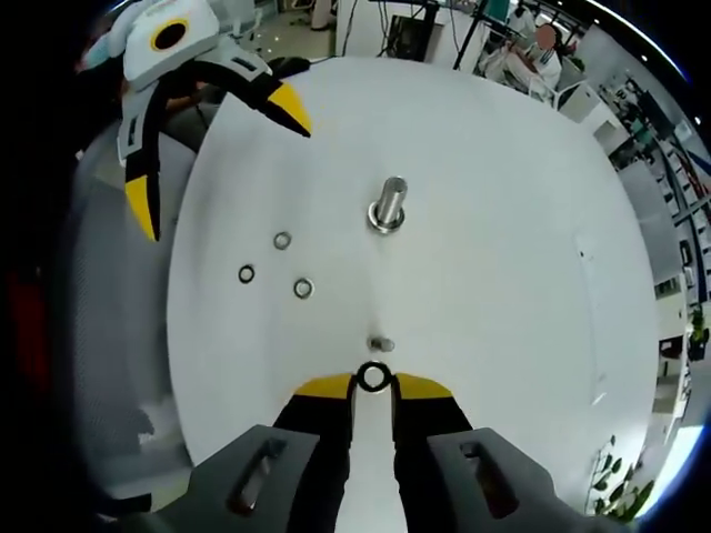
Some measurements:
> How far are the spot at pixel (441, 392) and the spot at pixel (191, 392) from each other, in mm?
239 millimetres
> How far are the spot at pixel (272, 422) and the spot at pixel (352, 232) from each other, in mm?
201 millimetres
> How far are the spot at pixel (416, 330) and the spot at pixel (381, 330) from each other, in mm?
33 millimetres
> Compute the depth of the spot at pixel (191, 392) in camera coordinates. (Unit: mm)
170 millimetres
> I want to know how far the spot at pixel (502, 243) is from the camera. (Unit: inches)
9.7 inches
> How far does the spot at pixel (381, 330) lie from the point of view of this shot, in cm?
20.8 centimetres
